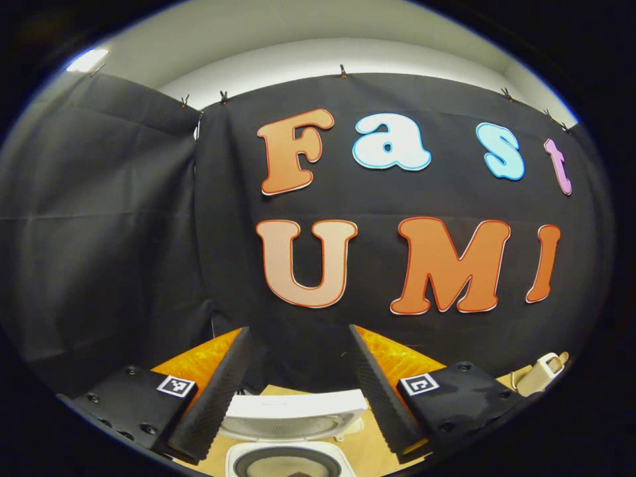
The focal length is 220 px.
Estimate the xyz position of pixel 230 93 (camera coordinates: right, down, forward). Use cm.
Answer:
(-45.7, -92.6, 84.0)

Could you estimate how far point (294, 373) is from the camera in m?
0.707

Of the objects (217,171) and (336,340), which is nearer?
(336,340)

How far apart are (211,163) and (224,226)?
34.6 cm

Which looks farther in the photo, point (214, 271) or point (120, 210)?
point (214, 271)

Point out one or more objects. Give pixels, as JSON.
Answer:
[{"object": "lid", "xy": [297, 414]}, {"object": "open rice cooker", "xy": [289, 460]}]

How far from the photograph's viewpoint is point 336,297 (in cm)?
63.2

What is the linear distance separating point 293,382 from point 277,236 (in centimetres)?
71.8

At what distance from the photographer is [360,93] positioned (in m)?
0.607

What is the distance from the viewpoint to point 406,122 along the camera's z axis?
0.556 m

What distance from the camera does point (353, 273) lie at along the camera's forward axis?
24.26 inches

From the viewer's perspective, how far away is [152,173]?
23.17 inches

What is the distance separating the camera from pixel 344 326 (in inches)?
24.73

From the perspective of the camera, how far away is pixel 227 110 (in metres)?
0.813

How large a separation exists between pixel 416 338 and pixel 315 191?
626mm

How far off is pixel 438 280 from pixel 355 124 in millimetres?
618

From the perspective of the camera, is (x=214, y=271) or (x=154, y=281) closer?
(x=154, y=281)

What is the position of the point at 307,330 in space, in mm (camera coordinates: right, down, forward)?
(-32, 370, 681)
